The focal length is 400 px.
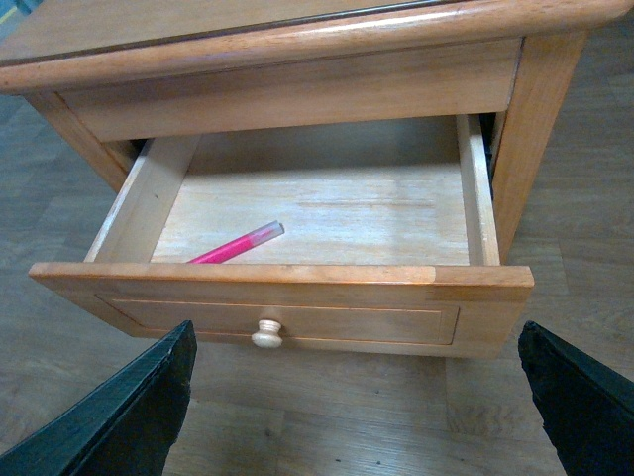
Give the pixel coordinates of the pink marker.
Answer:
(236, 244)

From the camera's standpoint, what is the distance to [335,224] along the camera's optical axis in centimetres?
41.0

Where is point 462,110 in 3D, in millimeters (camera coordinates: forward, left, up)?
(308, -114, 104)

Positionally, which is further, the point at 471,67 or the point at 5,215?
the point at 5,215

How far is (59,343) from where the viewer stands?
0.776 m

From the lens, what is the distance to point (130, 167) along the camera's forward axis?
0.426 meters

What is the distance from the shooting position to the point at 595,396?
0.245 ft

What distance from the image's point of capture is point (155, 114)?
351 mm

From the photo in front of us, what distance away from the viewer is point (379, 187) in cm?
42.4

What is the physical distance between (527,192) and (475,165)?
0.283 ft

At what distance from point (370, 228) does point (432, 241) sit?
62 millimetres

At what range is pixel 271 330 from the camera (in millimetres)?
317

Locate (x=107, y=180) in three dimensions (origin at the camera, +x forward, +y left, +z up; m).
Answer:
(0.447, 0.240, 0.071)

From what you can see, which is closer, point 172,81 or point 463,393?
point 172,81

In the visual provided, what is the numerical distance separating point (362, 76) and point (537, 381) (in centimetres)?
25.6

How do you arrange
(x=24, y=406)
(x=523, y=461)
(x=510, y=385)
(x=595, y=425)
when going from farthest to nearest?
(x=24, y=406), (x=510, y=385), (x=523, y=461), (x=595, y=425)

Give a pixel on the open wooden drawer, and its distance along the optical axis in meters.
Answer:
(297, 274), 0.259 meters

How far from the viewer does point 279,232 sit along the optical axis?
41.5 centimetres

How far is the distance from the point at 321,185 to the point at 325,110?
12.9 cm
